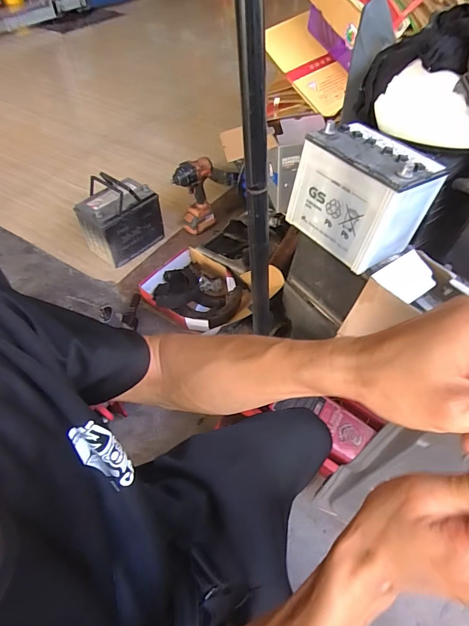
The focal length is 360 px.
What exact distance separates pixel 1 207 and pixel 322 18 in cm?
139.7

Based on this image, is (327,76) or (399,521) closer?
(399,521)

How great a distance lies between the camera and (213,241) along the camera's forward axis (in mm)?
1278

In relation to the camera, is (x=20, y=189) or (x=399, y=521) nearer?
(x=399, y=521)

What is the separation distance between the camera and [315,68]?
1.230 metres

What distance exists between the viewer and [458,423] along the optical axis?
19.0 cm

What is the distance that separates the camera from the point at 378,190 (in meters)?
0.620

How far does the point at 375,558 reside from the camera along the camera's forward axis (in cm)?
23.8

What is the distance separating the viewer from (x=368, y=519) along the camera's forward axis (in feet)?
0.807

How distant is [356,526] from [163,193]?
65.17 inches

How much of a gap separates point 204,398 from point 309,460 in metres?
0.349

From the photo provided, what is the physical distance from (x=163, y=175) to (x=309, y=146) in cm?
116.0

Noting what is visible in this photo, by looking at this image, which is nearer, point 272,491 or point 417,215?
point 272,491

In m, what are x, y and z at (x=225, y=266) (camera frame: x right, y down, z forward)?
(-0.031, -0.153, 1.193)

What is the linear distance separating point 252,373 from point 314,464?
399 millimetres

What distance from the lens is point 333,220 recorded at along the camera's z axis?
2.391 feet

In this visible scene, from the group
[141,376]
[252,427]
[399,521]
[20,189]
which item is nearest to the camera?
[399,521]

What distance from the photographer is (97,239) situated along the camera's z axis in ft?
4.023

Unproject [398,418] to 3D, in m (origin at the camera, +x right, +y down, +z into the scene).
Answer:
(0.098, 0.063, 0.218)

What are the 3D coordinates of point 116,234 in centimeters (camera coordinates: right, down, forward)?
(-39.3, -26.3, 121.8)

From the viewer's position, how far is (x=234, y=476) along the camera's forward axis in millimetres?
593

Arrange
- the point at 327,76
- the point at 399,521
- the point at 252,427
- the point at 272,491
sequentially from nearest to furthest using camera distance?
the point at 399,521
the point at 272,491
the point at 252,427
the point at 327,76

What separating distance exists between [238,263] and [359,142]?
0.585 meters
